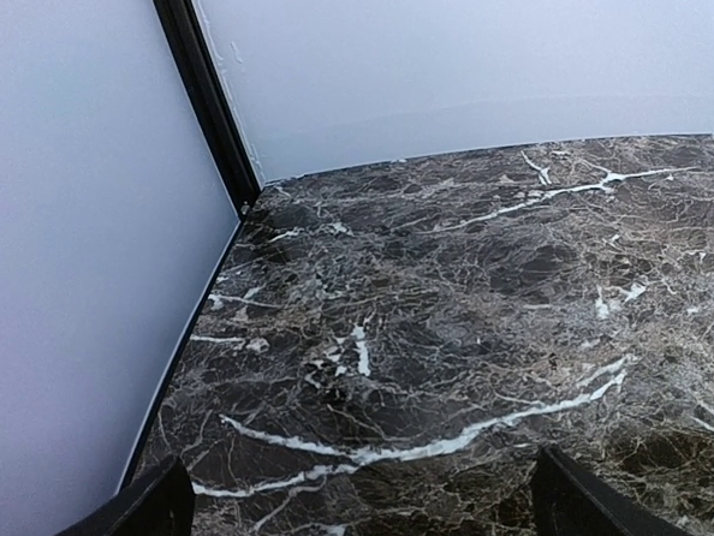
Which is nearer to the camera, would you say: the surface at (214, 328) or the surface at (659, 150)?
the surface at (214, 328)

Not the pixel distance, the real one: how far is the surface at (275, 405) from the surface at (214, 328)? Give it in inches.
approx. 3.6 inches

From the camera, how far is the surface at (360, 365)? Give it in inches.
approx. 9.2 inches

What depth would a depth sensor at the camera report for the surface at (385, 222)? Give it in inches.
approx. 13.4 inches

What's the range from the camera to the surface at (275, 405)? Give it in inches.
approx. 8.8 inches

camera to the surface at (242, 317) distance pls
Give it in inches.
approx. 11.4 inches

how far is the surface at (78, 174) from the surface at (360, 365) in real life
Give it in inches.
approx. 9.4 inches

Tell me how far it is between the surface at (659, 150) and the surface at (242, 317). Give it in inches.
approx. 16.9 inches

